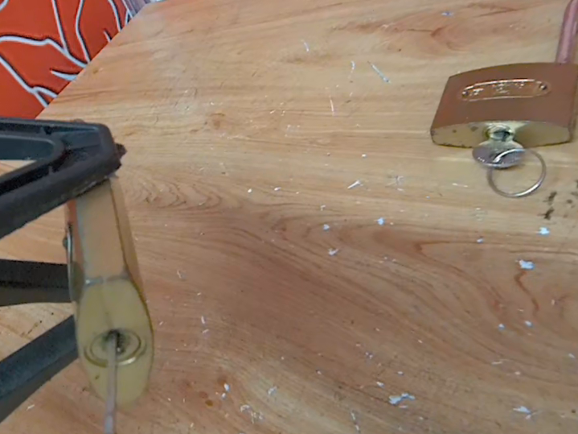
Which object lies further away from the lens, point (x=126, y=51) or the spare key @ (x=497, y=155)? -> The farther one is point (x=126, y=51).
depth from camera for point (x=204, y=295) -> 12.2 inches, roughly.
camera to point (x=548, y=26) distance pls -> The depth is 14.8 inches.
